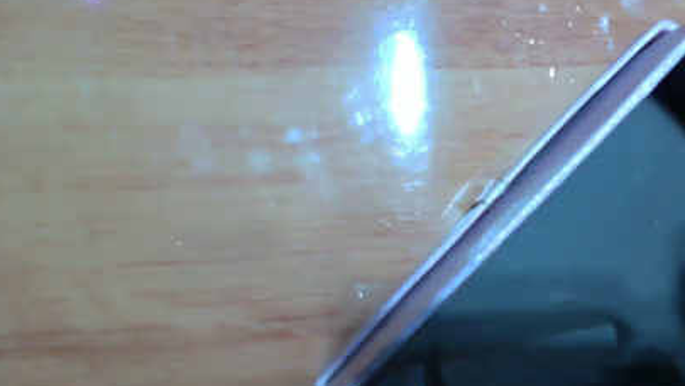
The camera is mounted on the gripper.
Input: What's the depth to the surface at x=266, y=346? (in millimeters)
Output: approx. 260 millimeters
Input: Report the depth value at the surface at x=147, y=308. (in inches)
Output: approx. 10.3 inches
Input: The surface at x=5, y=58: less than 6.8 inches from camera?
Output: no
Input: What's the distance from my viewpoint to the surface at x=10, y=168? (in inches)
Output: approx. 10.5 inches
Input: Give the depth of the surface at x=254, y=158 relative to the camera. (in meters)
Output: approx. 0.262 meters
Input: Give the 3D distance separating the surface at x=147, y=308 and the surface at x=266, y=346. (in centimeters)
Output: approx. 4.1 centimeters
